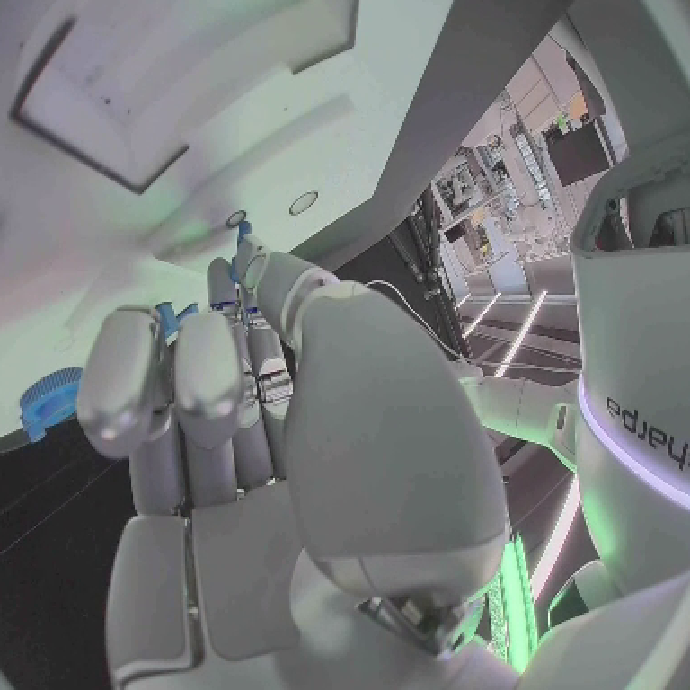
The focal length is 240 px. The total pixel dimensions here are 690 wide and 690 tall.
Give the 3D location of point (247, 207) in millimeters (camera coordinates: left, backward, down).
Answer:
(52, -116, -60)

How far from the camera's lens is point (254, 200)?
11.5 centimetres

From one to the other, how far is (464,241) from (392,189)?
3.205m

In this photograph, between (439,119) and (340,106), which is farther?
(439,119)

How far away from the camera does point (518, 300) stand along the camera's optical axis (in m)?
3.726

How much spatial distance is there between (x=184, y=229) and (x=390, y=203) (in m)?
0.321

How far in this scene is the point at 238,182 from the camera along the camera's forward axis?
0.306 feet

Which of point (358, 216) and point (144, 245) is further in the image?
point (358, 216)

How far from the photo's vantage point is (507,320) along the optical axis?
377.6 cm

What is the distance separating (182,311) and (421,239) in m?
0.696

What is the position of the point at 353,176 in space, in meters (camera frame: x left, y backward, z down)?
(-0.008, -0.176, -0.107)

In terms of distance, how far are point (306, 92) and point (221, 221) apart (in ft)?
0.229

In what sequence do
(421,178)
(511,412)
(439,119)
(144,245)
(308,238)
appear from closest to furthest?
(144,245)
(439,119)
(308,238)
(421,178)
(511,412)

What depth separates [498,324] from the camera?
152.34 inches

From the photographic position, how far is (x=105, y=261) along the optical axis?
69mm

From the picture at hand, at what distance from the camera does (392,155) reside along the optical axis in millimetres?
185

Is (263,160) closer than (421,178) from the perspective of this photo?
Yes

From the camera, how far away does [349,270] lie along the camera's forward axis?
679 millimetres

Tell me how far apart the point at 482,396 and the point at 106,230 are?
57.0 centimetres

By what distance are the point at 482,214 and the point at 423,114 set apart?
3523 millimetres

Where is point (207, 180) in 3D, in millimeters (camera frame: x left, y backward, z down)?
(55, -79, -54)

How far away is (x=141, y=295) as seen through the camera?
0.110 meters

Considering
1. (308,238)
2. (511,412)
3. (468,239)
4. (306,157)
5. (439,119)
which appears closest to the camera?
(306,157)
